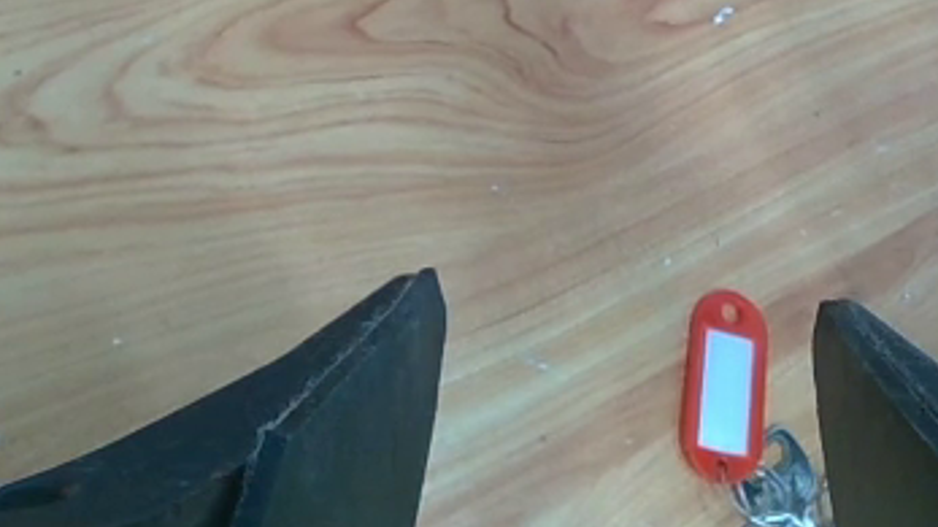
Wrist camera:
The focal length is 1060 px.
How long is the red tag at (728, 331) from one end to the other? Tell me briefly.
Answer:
It measures roughly 4.8 cm.
